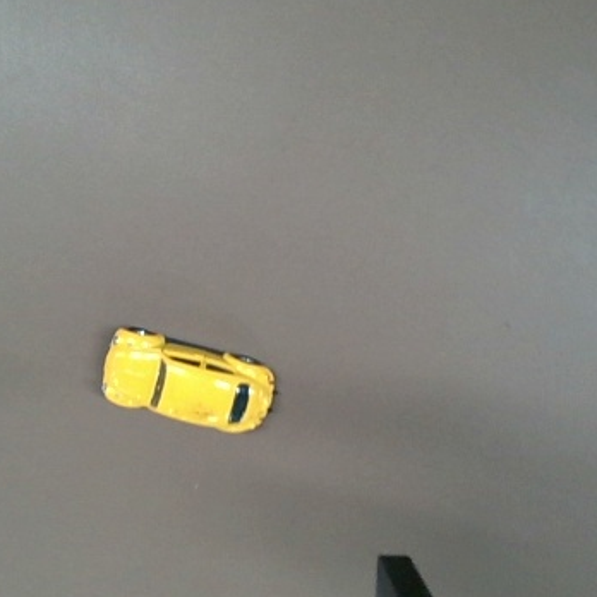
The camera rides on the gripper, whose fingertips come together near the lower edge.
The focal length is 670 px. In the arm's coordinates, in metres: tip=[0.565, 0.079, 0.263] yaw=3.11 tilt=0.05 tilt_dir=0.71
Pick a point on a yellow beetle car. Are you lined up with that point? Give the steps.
Yellow beetle car: pixel (189, 383)
Spot straight below the gripper: (222, 367)
Gap right in the picture ≈ -0.019 m
Gap up in the picture ≈ -0.008 m
Picture right, in the arm's axes = (cos(yaw), sin(yaw)) = (cos(3.11), sin(3.11)) = (-1.000, 0.032)
Picture up, in the arm's axes = (-sin(yaw), cos(yaw)) = (-0.032, -1.000)
Move = gap right * picture right + gap up * picture up = -0.019 * (-1.000, 0.032) + (-0.008) * (-0.032, -1.000) = (0.019, 0.007) m
Goal = tip + move = (0.565, 0.079) + (0.019, 0.007) = (0.584, 0.086) m
Distance to move = sqrt(0.019^2 + 0.007^2) = 0.02025 m
Lined up (within 0.02 m)? 0.02025 >= 0.02, so no
